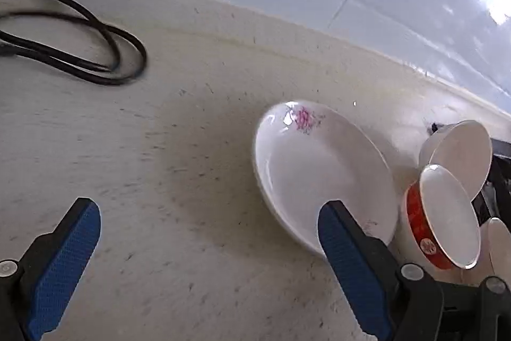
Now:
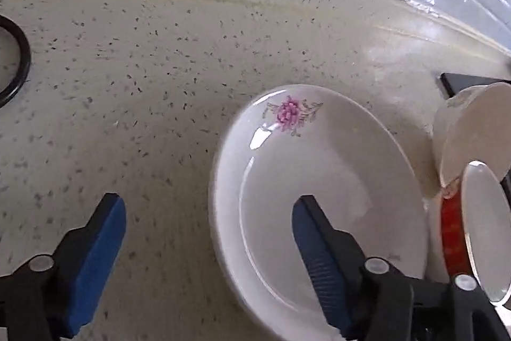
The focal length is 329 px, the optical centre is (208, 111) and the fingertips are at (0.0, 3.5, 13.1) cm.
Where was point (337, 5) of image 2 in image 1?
[351, 64]
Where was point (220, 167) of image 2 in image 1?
[257, 139]
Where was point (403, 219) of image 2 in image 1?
[379, 199]
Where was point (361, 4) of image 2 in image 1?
[370, 65]
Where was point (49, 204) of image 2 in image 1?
[155, 139]
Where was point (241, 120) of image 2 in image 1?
[270, 115]
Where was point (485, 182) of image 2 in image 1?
[450, 186]
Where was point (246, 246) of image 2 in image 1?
[271, 187]
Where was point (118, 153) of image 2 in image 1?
[199, 122]
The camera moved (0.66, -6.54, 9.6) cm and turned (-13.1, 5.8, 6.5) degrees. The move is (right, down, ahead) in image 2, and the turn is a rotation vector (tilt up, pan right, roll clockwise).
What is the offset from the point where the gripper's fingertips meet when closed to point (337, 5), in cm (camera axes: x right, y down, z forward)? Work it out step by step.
Same point in image 1: (351, 64)
Lens distortion: too large to triangulate
Estimated depth ≈ 26.5 cm
Right of the camera ≈ 11.5 cm
Down from the camera ≈ -9.4 cm
From the fingertips = (right, down, depth) - fingertips = (11.5, -9.4, 26.5) - (0.0, 3.5, 13.1) = (11.5, -12.9, 13.4) cm
Is that point where the fingertips would close? no
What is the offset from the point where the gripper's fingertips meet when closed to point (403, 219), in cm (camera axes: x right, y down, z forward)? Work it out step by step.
Same point in image 1: (379, 199)
Lens distortion: large, but it has little effect on this depth
Without the rotation = (379, 199) rotated by (13.1, -5.8, -6.5) degrees = (339, 103)
Parallax in y = 103 - 219 = -116 px
Pixels from centre = 103 - 111 = -8 px
Depth = (focal length · move down - pixels from centre · move ahead) / parallax = (329 · (-6.54) - (-8) · 9.6) / (-116) = (-2151.66 - (-76.8)) / (-116) = -2074.86 / (-116) = 17.9 cm
Right of the camera ≈ 12.8 cm
Down from the camera ≈ 7.0 cm
From the fingertips = (right, down, depth) - fingertips = (12.8, 7.0, 17.9) - (0.0, 3.5, 13.1) = (12.8, 3.5, 4.8) cm
Is that point where the fingertips would close? no
